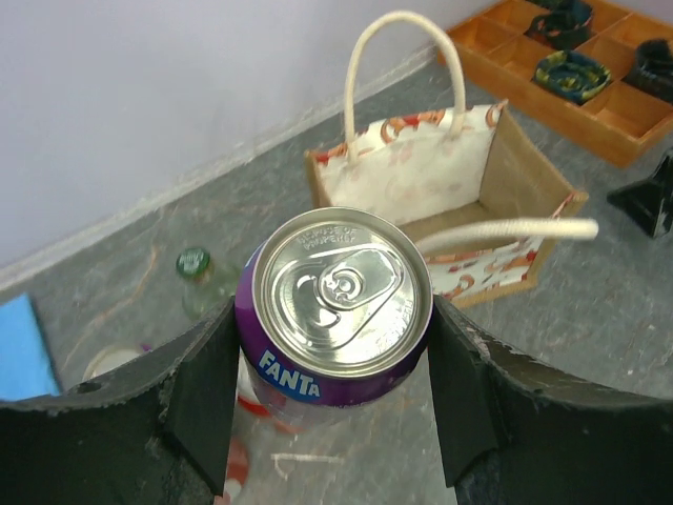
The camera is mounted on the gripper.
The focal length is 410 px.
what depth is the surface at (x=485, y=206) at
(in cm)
49.1 centimeters
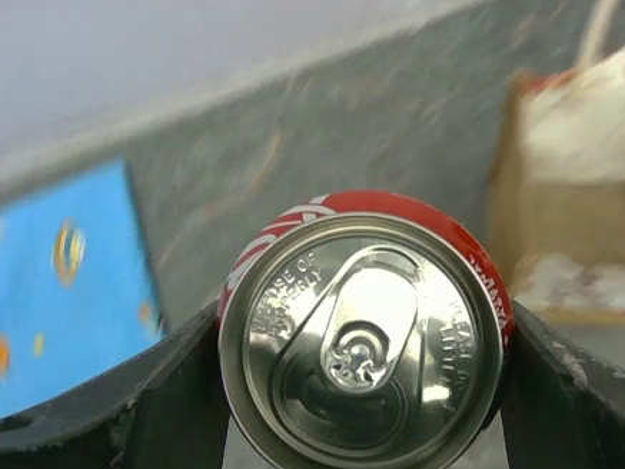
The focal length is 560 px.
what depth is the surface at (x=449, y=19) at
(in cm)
56.3 centimeters
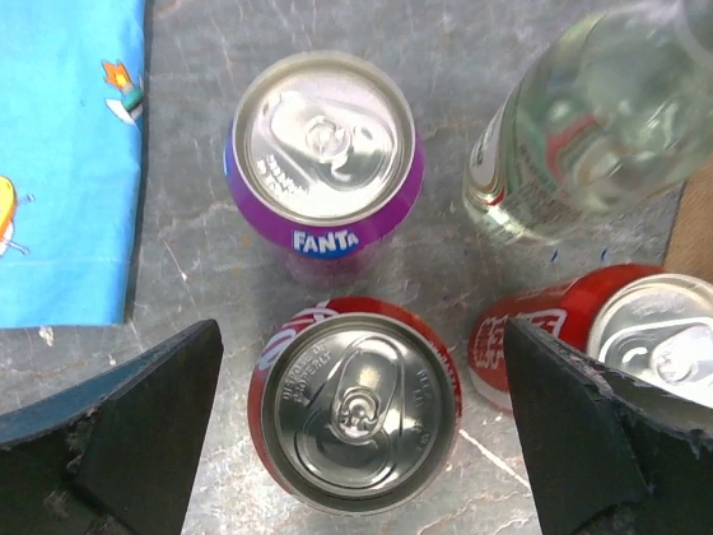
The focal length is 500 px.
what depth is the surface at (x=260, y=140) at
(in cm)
14.6 centimeters
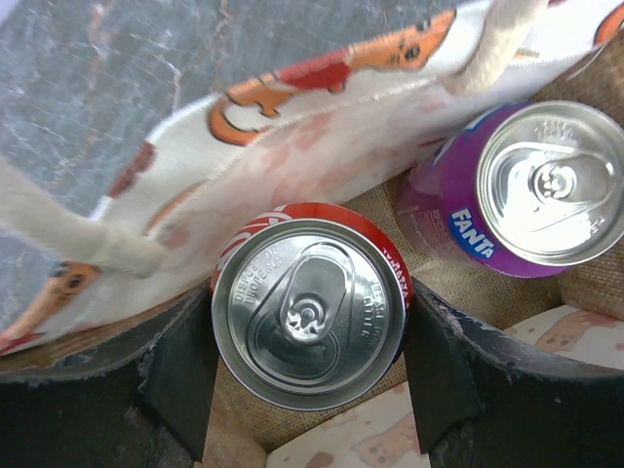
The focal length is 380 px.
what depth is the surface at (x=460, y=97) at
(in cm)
11.3 centimeters
